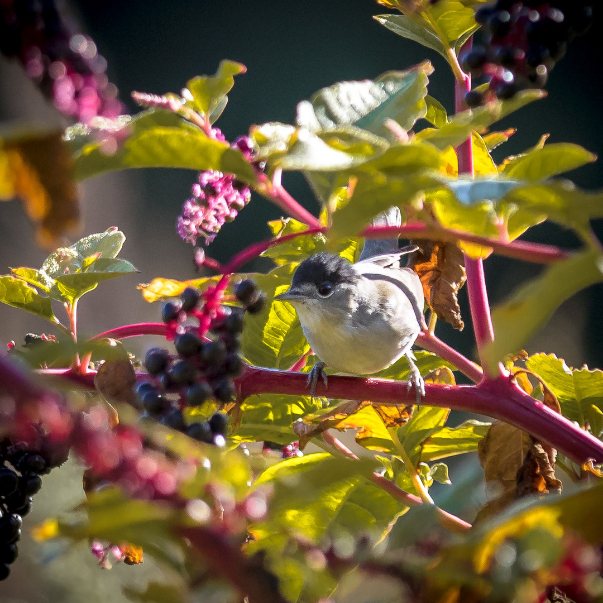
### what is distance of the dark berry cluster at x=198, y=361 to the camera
That's 15.1 inches.

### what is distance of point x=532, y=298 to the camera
That's 11.6 inches.

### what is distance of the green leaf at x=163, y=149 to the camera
That's 13.2 inches.

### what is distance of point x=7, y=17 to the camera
That's 12.1 inches.

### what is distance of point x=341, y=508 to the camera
That's 18.0 inches.

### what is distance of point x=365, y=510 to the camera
That's 18.3 inches.

